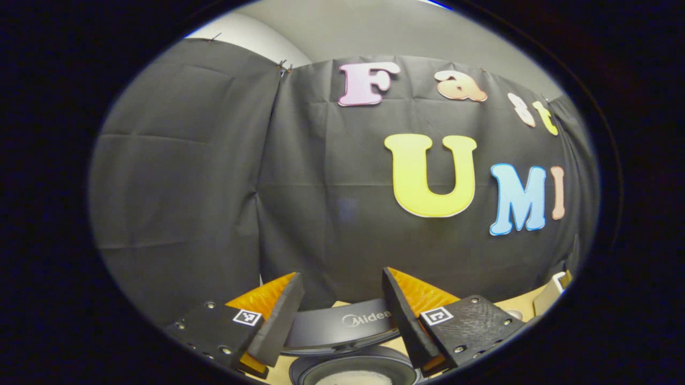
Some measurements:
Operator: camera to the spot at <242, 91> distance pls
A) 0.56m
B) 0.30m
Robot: A
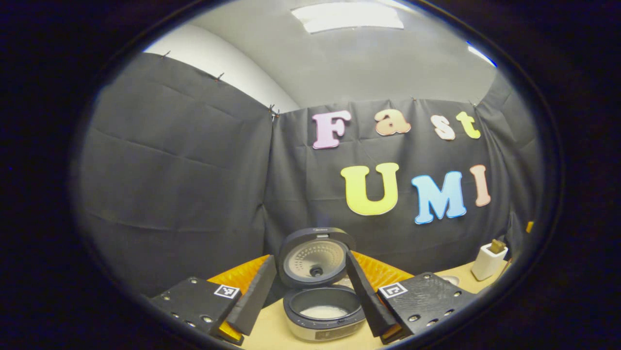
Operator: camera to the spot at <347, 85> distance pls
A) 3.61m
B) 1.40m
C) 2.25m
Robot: C
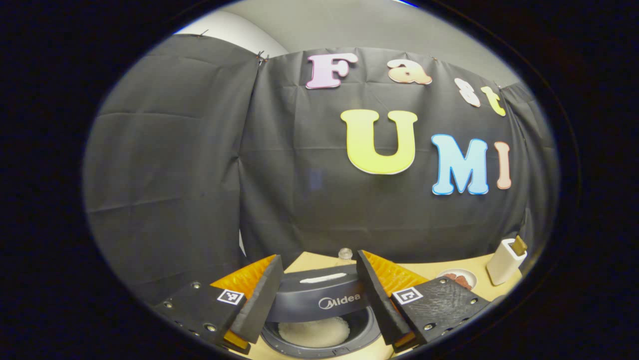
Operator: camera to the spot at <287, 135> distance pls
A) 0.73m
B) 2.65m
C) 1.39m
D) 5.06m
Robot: A
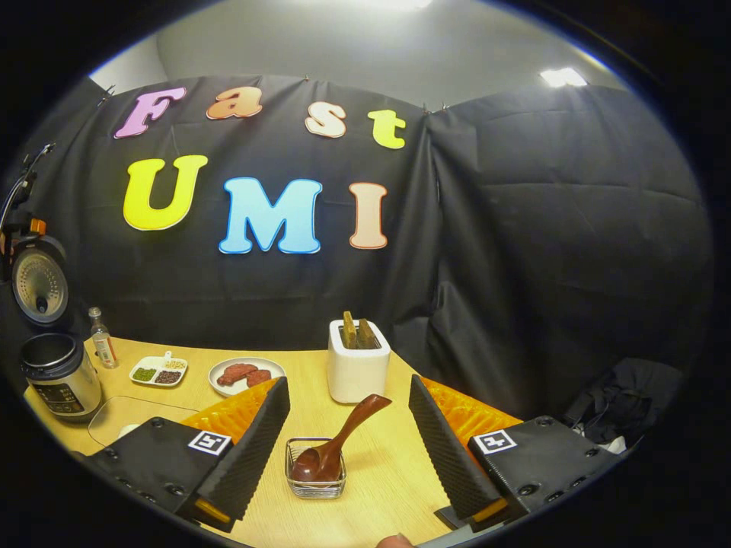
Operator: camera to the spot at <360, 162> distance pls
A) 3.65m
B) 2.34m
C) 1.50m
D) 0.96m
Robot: D
